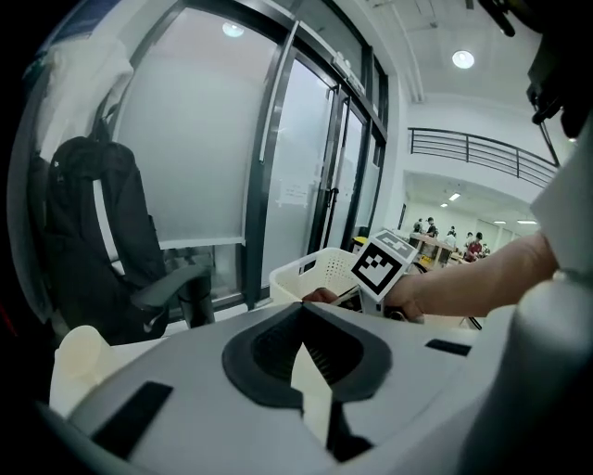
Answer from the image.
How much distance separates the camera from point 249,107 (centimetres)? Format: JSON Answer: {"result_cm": 73.5}
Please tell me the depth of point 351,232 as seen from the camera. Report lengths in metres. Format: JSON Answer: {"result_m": 2.129}
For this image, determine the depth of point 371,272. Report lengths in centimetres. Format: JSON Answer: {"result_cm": 17.0}
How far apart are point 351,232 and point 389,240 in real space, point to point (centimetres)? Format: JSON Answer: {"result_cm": 207.1}
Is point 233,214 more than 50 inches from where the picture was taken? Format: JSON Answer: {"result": false}
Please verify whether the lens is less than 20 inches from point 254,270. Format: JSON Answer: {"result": false}
